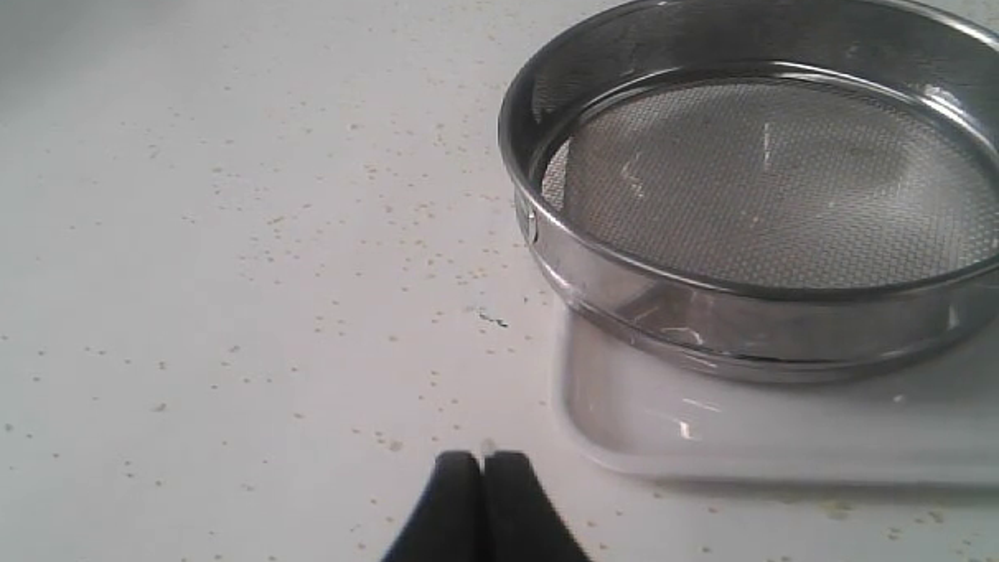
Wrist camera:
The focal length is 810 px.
Operator: Judging by the picture, is the gripper right of the white tray at column 656, row 421 or left of it?
Robot: left
Operator: In reach or out of reach: with a 19 centimeters straight-line reach from the fingertips, is the sieve within reach? (yes/no)
Robot: no
Operator: in the photo, does the white tray at column 656, row 421 have to go down or up to get to the sieve?
Robot: up
